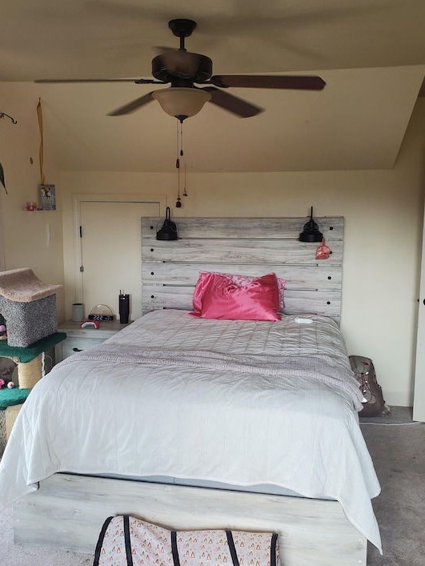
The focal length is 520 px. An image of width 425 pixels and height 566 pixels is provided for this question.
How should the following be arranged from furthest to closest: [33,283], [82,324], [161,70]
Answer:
1. [82,324]
2. [33,283]
3. [161,70]

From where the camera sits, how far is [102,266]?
14.9 ft

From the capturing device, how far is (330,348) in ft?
10.1

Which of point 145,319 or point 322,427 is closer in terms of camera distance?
point 322,427

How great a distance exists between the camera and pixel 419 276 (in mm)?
4086

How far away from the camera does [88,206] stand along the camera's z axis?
4453 millimetres

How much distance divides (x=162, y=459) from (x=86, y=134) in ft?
8.69

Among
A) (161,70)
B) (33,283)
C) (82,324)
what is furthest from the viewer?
(82,324)

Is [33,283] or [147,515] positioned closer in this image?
[147,515]

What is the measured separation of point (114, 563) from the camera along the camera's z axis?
82.8 inches

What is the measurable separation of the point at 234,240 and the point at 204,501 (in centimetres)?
243

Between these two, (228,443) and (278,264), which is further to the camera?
(278,264)

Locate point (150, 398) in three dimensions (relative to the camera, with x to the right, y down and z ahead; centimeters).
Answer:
(-28, 51, 231)

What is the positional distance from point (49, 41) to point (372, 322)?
3.06 m

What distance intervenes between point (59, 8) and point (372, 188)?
275 cm

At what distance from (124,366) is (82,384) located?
0.27 metres

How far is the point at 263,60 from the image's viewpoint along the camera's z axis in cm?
288

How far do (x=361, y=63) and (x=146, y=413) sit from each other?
2.29 meters

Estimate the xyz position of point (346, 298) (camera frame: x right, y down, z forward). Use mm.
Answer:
(1083, 123, 4214)

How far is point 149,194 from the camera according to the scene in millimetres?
4375

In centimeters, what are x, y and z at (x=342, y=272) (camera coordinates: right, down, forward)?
(105, -8, 419)

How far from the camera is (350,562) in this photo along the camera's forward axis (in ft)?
7.05

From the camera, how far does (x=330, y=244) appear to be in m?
4.15
